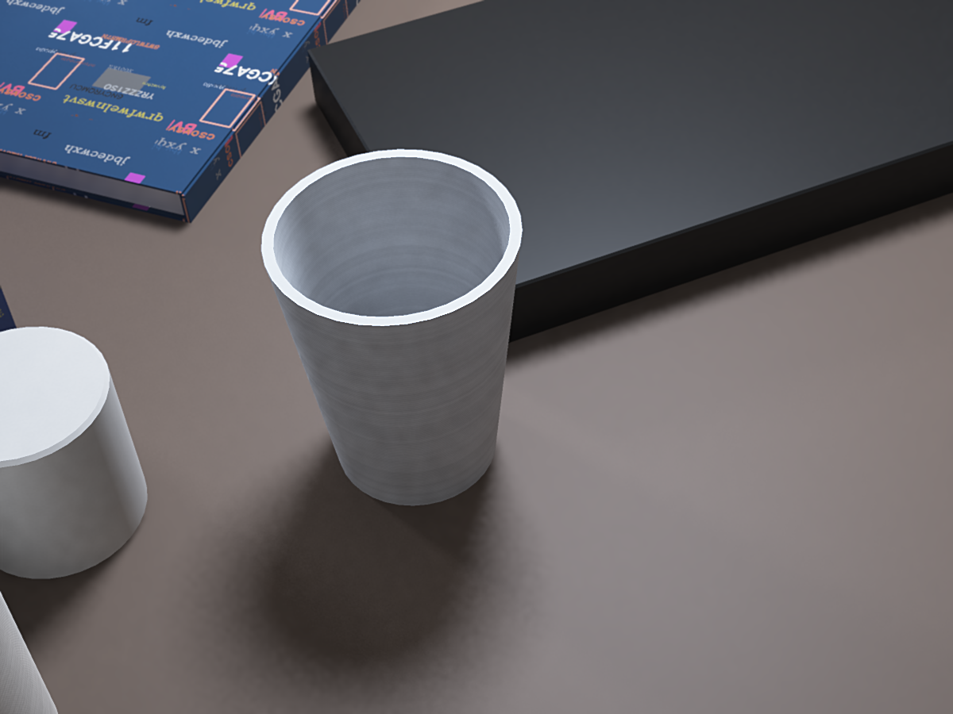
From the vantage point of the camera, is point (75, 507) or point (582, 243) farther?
point (582, 243)

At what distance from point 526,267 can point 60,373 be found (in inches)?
5.62

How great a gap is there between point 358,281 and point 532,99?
0.404ft

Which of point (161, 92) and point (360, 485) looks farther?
point (161, 92)

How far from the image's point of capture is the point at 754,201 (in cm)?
48.5

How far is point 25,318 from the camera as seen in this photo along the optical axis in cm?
50.0

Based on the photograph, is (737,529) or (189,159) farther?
(189,159)

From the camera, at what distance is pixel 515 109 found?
1.716 ft

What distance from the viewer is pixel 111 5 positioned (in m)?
0.597

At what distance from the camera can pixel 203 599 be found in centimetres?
42.1

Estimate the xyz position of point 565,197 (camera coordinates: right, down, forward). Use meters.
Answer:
(0.028, -0.051, 0.491)

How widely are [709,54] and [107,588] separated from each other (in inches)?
10.81

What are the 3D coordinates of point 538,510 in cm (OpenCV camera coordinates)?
(1.8, 4.3, 43.6)

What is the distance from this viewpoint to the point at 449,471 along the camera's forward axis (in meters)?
0.429

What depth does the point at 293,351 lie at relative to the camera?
0.484 meters

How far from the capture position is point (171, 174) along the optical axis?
525 mm

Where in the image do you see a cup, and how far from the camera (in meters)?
(395, 261), 0.437 meters

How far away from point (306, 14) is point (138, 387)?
18.3 centimetres
